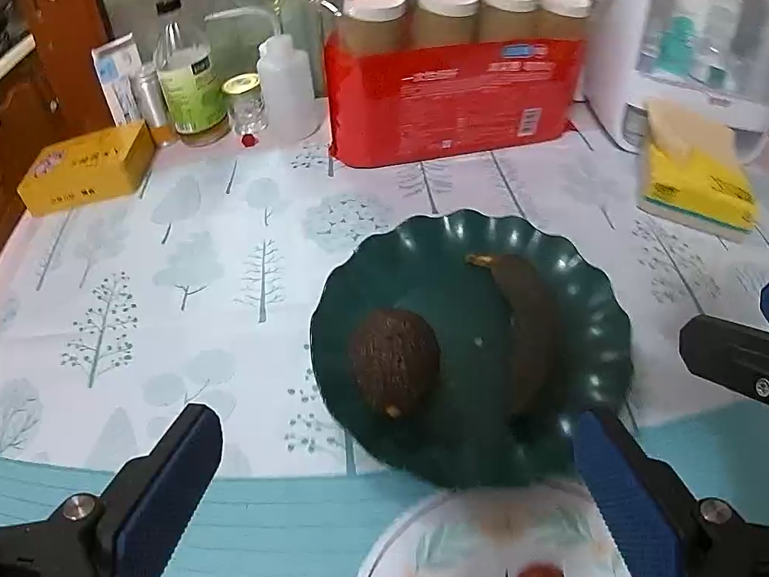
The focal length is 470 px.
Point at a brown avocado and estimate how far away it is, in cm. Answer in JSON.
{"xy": [394, 354], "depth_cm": 28.9}
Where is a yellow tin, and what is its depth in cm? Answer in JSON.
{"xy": [87, 167], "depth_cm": 47.2}
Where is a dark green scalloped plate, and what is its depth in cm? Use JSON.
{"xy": [579, 293], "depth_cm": 36.4}
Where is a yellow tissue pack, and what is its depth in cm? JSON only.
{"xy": [697, 178], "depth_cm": 40.0}
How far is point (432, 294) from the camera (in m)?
0.383
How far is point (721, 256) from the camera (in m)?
0.405
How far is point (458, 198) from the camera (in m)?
0.468
